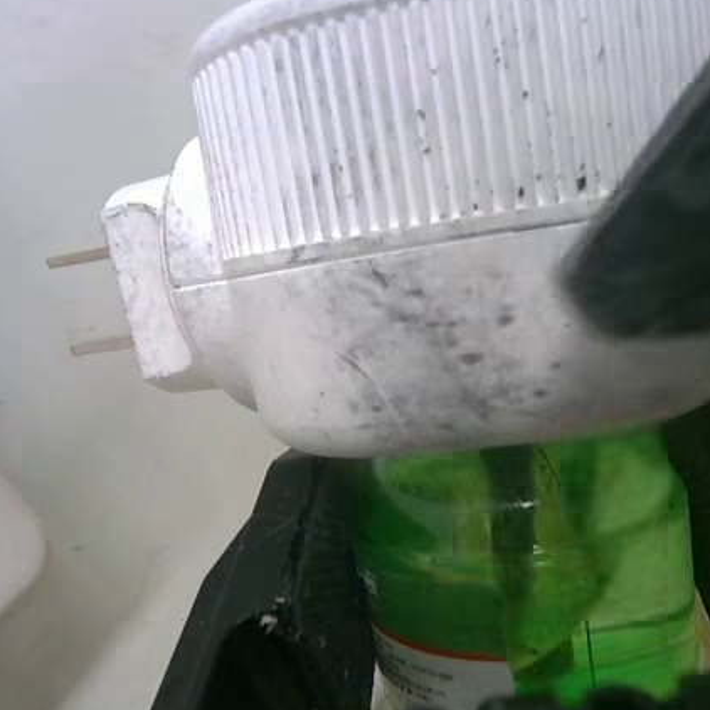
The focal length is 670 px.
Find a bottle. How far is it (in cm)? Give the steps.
Location: (525, 567)
Edges: (368, 594), (689, 560)
Apparent size = sqrt((689 - 368)**2 + (594 - 560)**2) = 323 px
Real size ~ 3.7 cm
Distance from the camera = focal length * real size / apparent size = 670 * 3.7 / 323 = 7.7 cm
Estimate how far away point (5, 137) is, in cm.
16.6
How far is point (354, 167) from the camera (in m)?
0.055
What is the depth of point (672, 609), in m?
0.074
